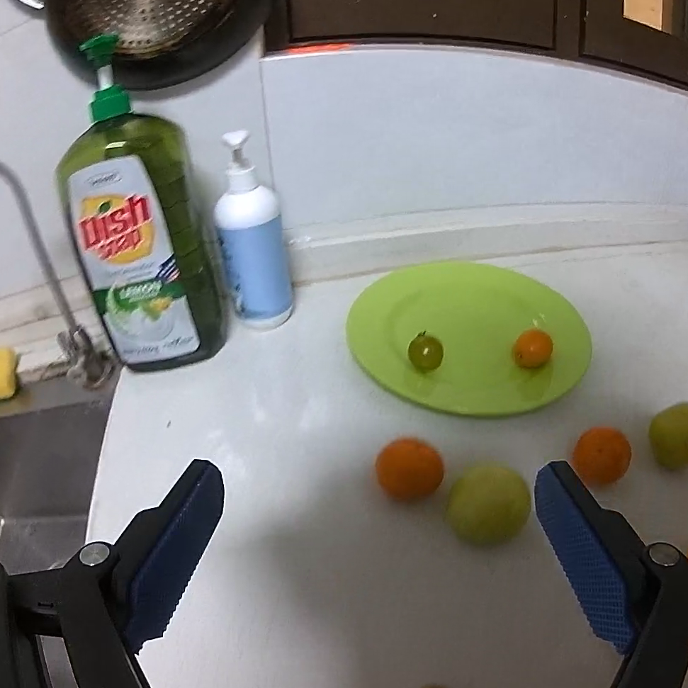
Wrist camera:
Left or right: which direction should I push the green plate at <476, 309> to close its gap with the photo's centre line?
Answer: Left.
Viewed upside down, would the dish soap bottle at <122, 178> look higher in the photo than the small orange at <409, 468>?
Answer: No.
Viewed from the camera, which direction does the dish soap bottle at <122, 178> move if it trades places with the small orange at <409, 468>: left or right?
Answer: Right.
If the dish soap bottle at <122, 178> were turned to face the small orange at <409, 468>, would it be facing to the left or right in the photo?
Answer: Right.
